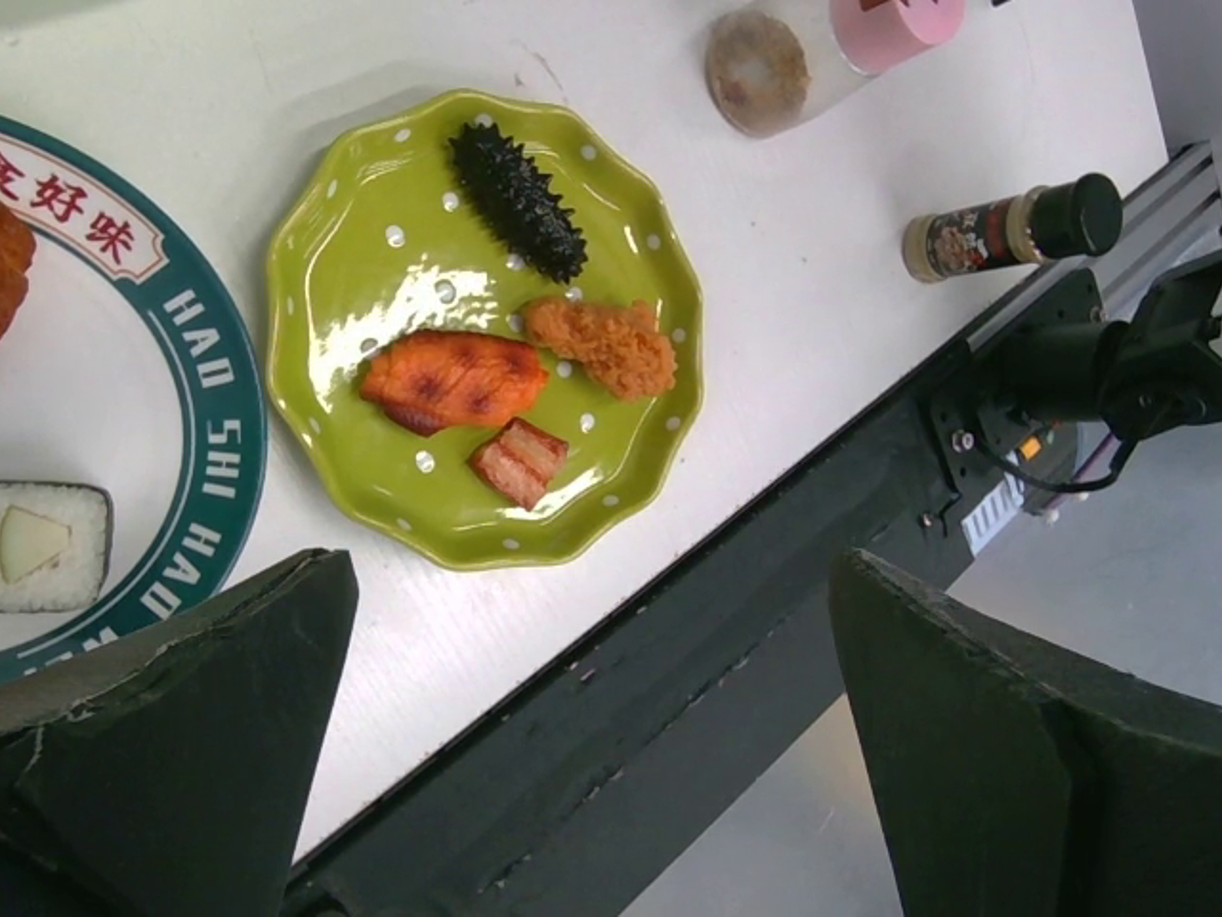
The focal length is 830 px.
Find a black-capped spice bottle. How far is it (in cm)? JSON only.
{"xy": [1047, 224], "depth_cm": 41.7}
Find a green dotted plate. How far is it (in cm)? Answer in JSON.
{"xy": [390, 266], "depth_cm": 33.0}
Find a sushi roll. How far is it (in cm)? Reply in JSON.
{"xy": [29, 524], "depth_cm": 25.8}
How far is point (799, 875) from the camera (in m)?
0.479
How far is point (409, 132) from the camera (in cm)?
32.2
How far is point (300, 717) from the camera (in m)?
0.125
